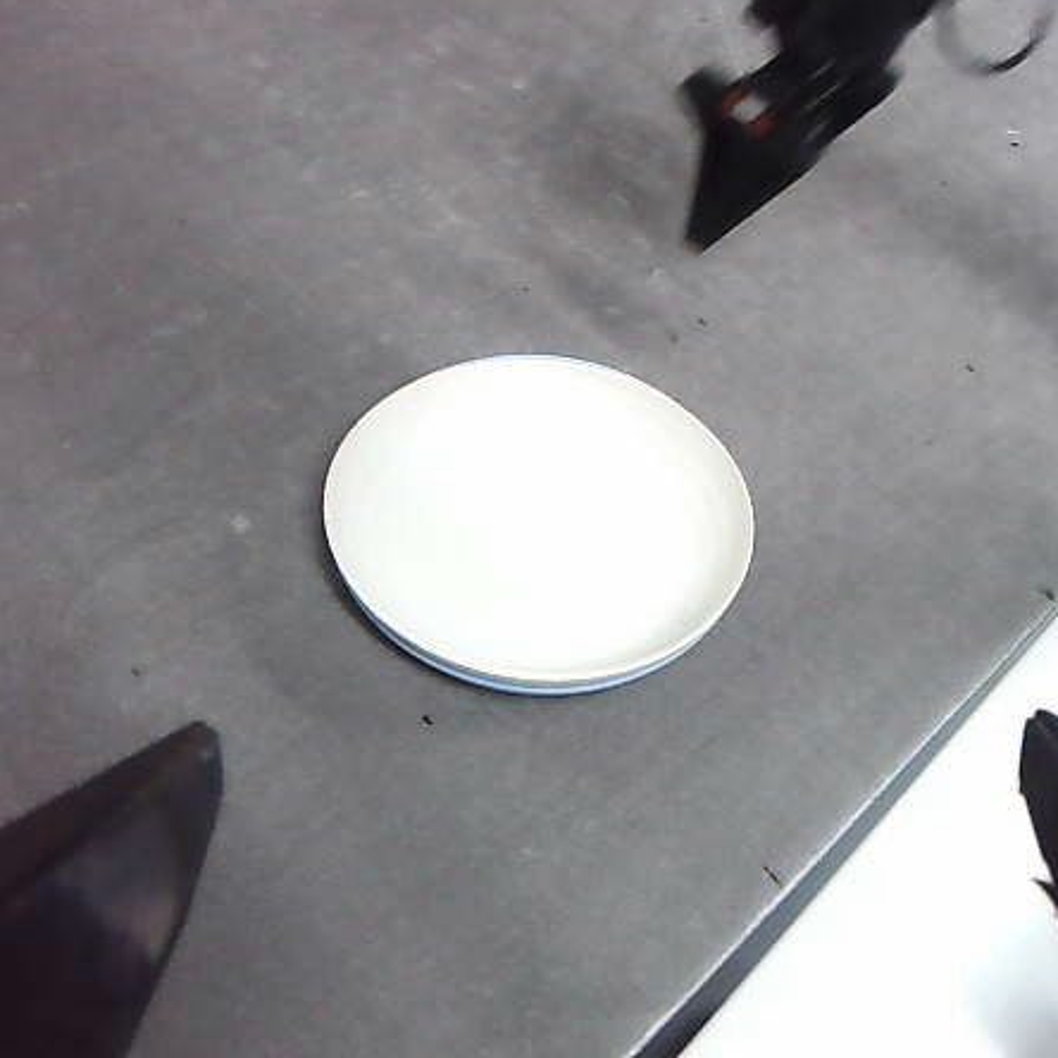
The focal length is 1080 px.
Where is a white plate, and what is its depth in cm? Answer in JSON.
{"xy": [542, 527], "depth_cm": 53.3}
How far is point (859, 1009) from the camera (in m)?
0.420
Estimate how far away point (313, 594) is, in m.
0.498
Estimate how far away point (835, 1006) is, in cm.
42.0
